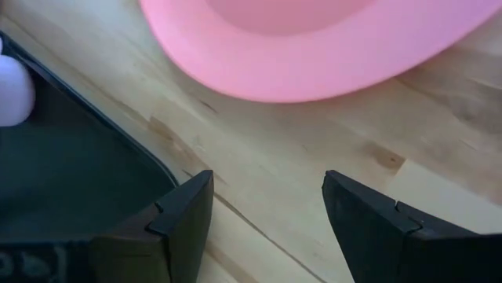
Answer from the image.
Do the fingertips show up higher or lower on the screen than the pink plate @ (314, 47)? lower
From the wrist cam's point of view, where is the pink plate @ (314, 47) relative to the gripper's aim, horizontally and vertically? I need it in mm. right 26 millimetres, up 54 millimetres
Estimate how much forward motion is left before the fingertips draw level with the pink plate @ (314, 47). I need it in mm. 56 millimetres
